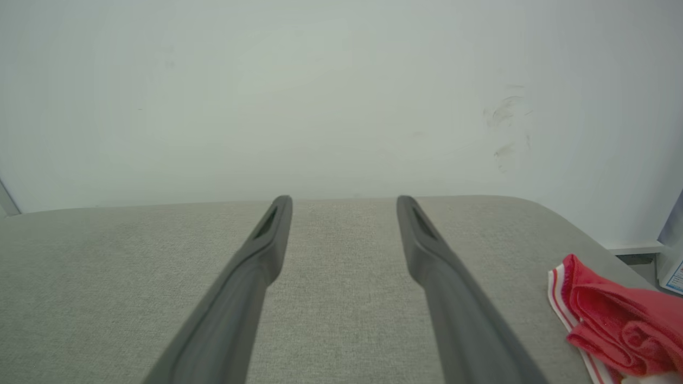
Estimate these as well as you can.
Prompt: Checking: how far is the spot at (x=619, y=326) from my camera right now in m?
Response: Around 0.192 m.

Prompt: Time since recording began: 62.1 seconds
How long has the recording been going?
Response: 62.1 seconds

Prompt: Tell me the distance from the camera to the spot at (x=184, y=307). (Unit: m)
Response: Around 0.264 m.

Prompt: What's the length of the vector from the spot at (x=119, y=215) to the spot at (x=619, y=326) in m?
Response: Around 0.682 m.

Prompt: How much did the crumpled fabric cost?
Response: The photo can't tell me that.

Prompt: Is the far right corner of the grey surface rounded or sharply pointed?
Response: It's rounded.

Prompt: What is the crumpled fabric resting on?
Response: The crumpled fabric is resting on the grey surface.

